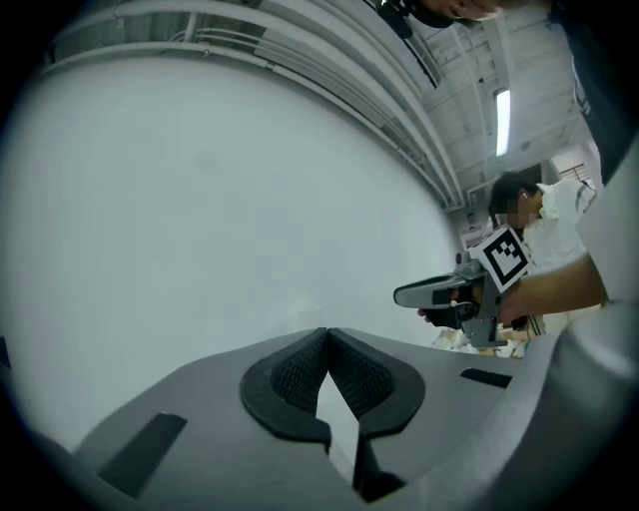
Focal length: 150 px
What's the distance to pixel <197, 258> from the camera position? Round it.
The depth is 11 inches.

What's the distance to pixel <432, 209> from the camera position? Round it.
The depth is 76 inches.

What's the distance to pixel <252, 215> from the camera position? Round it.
The depth is 15 inches.

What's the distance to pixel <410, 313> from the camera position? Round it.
The depth is 30 inches.

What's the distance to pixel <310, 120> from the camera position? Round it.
The depth is 27 inches.

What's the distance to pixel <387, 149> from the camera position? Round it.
The depth is 55 inches.

